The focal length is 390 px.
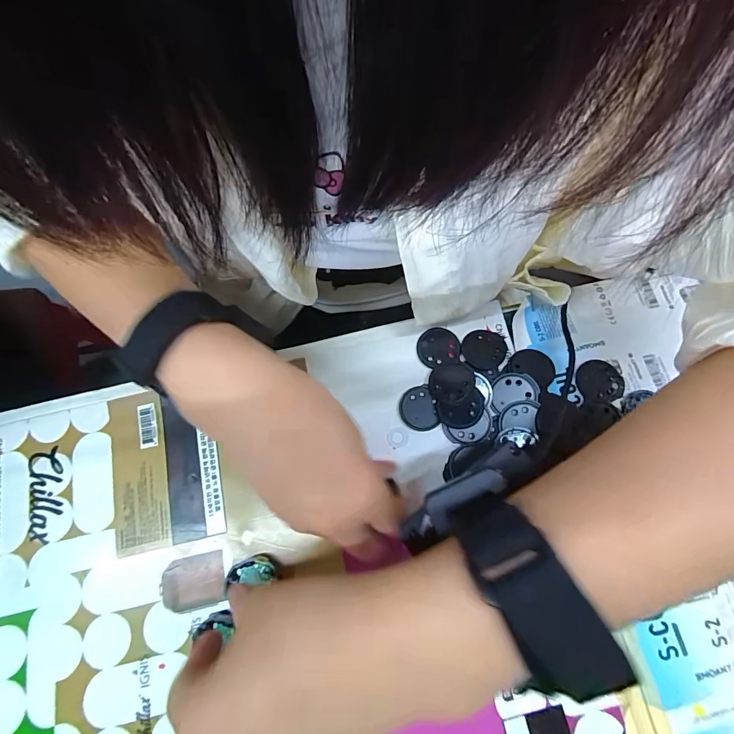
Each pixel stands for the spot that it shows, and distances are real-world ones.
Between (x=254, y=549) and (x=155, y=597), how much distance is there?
6.4cm

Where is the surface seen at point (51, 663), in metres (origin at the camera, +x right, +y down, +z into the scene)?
(-0.182, 0.172, 0.223)

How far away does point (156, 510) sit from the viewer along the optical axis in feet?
0.807

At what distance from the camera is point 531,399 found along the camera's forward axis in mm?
246

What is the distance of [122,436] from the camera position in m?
0.259

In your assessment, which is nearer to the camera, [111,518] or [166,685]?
[166,685]

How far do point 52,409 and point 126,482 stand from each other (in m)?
0.075

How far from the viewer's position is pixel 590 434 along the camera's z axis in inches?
9.47

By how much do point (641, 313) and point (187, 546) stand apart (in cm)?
34.2

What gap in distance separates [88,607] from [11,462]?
109 mm

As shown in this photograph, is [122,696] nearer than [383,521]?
No

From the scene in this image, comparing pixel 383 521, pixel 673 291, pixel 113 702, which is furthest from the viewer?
pixel 673 291

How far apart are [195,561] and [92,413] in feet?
0.398

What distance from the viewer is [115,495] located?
248 millimetres

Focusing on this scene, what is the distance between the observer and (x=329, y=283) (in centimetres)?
30.1

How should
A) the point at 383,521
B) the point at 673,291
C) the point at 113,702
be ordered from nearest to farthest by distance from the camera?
1. the point at 383,521
2. the point at 113,702
3. the point at 673,291

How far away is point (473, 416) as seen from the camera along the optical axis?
24.4 cm

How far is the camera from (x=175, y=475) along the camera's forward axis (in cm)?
25.1

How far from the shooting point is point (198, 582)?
0.769 feet

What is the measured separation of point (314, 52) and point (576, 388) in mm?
236

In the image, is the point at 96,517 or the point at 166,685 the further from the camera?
the point at 96,517

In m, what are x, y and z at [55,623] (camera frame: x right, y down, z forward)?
(-0.185, 0.152, 0.229)

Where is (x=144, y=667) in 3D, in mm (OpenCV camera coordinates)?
(-128, 172, 222)
